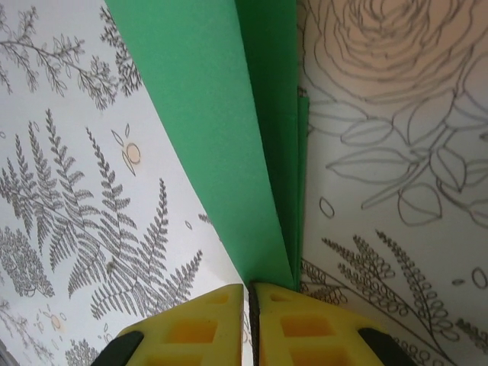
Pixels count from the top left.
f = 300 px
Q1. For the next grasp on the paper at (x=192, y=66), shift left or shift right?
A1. left

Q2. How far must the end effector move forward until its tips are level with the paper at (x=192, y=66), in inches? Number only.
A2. 0.5

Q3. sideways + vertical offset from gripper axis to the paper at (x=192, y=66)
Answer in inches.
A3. left 0.6; up 2.6

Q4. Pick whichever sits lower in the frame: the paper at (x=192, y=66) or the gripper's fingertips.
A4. the gripper's fingertips

